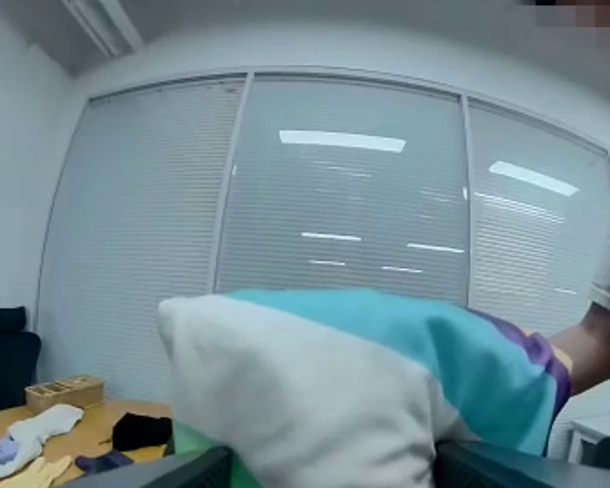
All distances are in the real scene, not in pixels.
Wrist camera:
the spot at pixel (108, 292) distance from the spot at pixel (251, 229)	74.3 centimetres
estimated depth of the spot at pixel (445, 224)	110.7 centimetres
the spot at pixel (108, 292) camera depth	113.7 centimetres
the spot at pixel (505, 247) depth estimate	105.2 centimetres
depth of the spot at pixel (429, 149)	121.3 centimetres
the spot at pixel (186, 267) z distance from camera	113.4 centimetres
depth to the spot at pixel (108, 389)	101.2 centimetres
the spot at pixel (186, 267)–the spot at pixel (505, 247) distance	139.6 centimetres
